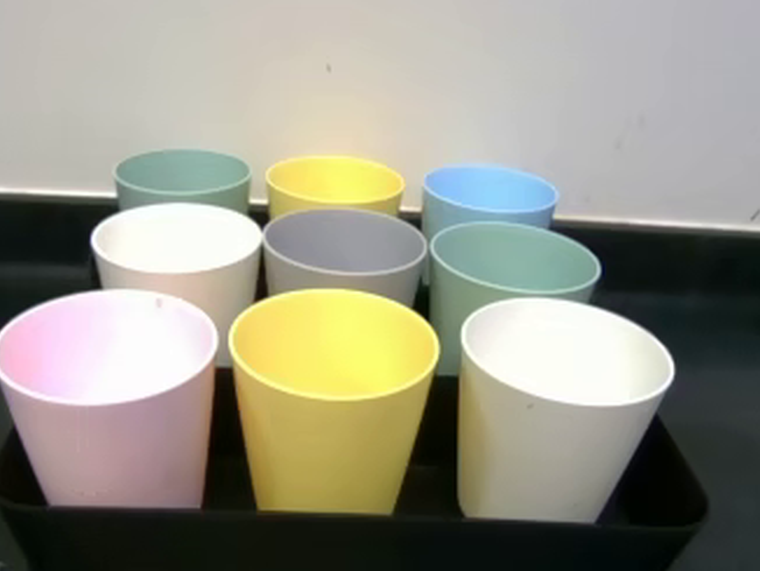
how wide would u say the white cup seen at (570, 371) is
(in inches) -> Roughly 2.7 inches.
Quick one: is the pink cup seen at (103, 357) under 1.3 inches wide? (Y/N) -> N.
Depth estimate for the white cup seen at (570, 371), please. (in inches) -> Roughly 12.6 inches.
